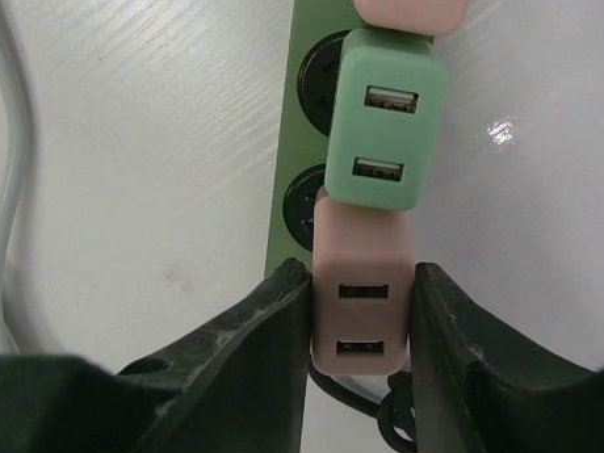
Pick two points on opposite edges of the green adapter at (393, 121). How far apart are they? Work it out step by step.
Real span ≈ 2.5 cm
Opposite edges: (333, 111), (438, 129)
Apparent span = √((438 − 333)² + (129 − 111)²) = 107 px
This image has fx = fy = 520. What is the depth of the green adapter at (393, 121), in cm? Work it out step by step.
Distance = focal length × real span / apparent span = 520 × 2.5 / 107 = 12.1 cm
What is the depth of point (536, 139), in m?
0.202
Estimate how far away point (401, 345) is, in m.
0.132
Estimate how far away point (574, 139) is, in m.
0.202
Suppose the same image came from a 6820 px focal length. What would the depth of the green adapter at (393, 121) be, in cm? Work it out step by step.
Distance = focal length × real span / apparent span = 6820 × 2.5 / 107 = 159.3 cm
